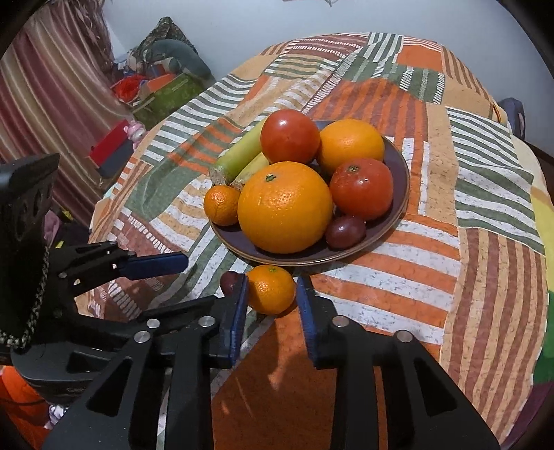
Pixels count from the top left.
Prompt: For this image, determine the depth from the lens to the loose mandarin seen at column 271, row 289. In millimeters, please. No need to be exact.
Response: Looks like 125 mm.

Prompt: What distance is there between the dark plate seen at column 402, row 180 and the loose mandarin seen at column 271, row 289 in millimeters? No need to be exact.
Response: Looks like 137 mm.

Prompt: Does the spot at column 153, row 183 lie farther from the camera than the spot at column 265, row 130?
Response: yes

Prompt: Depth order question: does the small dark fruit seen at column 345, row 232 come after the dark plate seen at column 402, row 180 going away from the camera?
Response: no

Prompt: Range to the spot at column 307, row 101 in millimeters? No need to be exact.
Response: It's roughly 300 mm from the lens.

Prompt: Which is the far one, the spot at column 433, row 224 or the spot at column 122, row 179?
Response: That would be the spot at column 122, row 179.

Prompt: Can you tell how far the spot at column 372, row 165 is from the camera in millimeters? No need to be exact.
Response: Looks like 128 mm.

